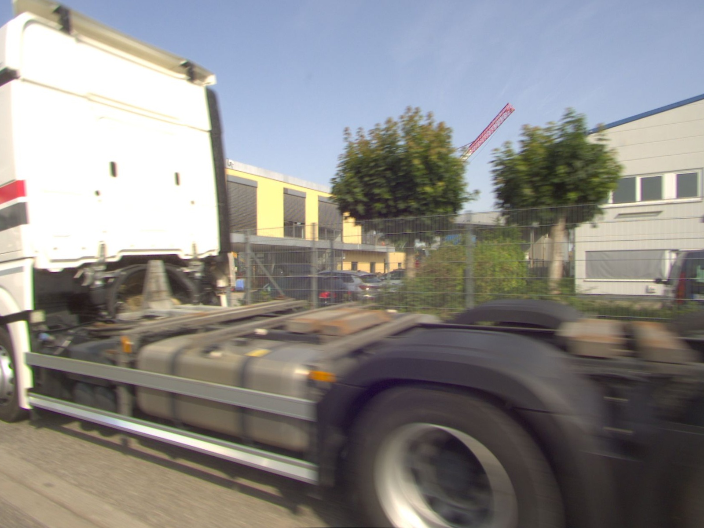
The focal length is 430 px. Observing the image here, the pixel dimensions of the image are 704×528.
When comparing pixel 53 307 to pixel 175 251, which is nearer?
pixel 53 307

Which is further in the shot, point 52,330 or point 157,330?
point 52,330

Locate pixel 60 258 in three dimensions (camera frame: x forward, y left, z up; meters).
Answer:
(3.99, 2.71, 0.05)

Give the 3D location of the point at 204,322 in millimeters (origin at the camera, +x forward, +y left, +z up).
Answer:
(3898, 1336, -514)

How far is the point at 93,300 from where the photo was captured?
16.3 feet

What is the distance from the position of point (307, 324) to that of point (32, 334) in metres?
2.71

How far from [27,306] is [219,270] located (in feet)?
8.25

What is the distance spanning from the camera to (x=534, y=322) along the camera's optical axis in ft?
10.9

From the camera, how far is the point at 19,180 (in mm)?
3765

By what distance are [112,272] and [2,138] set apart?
4.78ft

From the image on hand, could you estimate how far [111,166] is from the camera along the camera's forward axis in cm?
439

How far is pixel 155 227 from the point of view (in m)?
4.86

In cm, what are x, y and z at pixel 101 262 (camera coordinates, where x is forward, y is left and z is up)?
(435, 254, 2)

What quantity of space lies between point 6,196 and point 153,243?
53.2 inches

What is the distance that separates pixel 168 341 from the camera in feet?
12.6

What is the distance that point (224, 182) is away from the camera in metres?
5.72

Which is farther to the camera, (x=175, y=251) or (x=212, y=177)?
(x=212, y=177)

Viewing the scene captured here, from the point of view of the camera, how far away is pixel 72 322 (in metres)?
4.23

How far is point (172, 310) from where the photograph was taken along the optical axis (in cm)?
484

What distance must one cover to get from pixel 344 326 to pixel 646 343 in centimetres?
192

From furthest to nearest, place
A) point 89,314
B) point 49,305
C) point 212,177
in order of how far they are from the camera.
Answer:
point 212,177 → point 89,314 → point 49,305

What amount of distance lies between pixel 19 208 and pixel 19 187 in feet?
0.58

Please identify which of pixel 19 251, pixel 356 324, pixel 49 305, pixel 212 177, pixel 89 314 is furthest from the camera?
pixel 212 177
